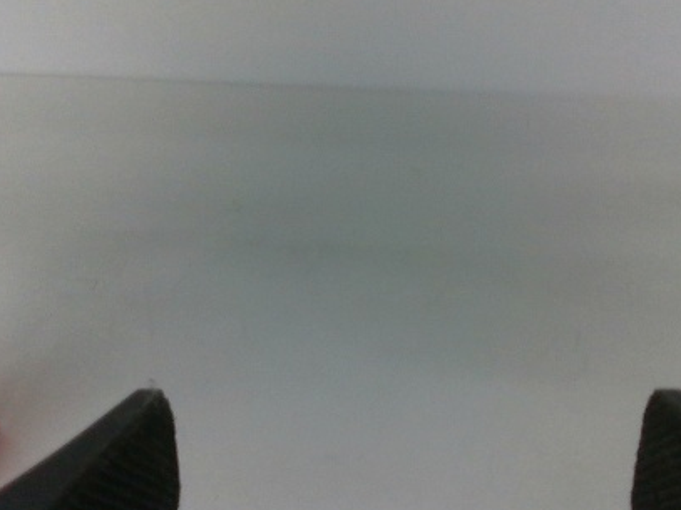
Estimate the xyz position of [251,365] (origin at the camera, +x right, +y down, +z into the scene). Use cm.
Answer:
(-5.3, 6.6, 45.7)

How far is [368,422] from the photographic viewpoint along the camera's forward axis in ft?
1.410

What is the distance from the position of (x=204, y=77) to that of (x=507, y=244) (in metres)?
0.310

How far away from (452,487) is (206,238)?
242 millimetres

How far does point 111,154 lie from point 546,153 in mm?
336

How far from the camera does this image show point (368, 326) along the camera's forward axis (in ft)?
1.556

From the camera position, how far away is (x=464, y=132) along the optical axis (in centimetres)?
59.7

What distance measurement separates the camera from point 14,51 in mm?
670

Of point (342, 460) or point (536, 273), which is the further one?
point (536, 273)

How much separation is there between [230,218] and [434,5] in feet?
0.734

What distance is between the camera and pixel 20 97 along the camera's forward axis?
64.2 centimetres

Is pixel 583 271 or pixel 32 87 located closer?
pixel 583 271

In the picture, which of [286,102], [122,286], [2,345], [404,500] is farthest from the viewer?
[286,102]

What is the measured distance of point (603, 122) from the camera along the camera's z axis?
0.597m

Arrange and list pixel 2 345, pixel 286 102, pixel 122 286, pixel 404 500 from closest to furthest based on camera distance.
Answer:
pixel 404 500
pixel 2 345
pixel 122 286
pixel 286 102

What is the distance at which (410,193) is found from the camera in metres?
0.554

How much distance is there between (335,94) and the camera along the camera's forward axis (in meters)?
0.633

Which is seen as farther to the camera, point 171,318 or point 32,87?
point 32,87

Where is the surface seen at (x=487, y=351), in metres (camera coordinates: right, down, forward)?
(0.089, 0.059, 0.458)

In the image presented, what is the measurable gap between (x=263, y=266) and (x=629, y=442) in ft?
0.827

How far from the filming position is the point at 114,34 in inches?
25.23

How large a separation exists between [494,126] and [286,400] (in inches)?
11.42

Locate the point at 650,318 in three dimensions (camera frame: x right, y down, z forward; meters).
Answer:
(0.193, 0.040, 0.468)
